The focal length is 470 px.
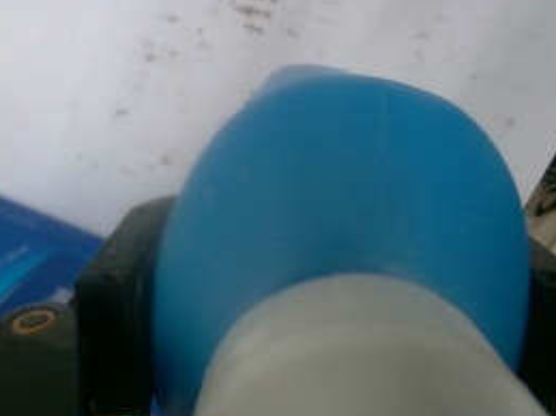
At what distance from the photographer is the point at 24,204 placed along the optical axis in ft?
1.227

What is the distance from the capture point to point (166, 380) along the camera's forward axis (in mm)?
74

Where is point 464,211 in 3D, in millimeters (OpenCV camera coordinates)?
(27, 0, 68)

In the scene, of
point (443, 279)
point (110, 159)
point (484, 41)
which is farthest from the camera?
point (110, 159)

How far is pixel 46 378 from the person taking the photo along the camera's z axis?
57 millimetres

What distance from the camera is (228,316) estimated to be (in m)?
0.066

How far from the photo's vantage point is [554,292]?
0.074 meters

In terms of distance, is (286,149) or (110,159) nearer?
(286,149)

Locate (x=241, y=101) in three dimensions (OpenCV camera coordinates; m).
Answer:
(-0.027, -0.078, 0.339)

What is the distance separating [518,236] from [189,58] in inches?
11.86

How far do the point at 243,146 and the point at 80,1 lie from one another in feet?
1.060

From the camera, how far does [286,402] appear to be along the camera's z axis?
0.149 feet

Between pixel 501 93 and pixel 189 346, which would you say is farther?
pixel 501 93

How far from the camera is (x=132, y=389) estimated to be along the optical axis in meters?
0.074

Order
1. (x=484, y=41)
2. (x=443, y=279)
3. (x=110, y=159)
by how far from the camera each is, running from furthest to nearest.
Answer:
(x=110, y=159) → (x=484, y=41) → (x=443, y=279)

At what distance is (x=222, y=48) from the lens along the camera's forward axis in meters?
0.330

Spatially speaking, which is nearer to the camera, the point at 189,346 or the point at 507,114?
the point at 189,346

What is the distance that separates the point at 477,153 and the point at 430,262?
20mm

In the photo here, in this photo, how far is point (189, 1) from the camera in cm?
32.2

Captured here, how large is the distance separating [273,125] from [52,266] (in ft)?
0.937

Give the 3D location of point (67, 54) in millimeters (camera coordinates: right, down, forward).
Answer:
(-157, -114, 338)
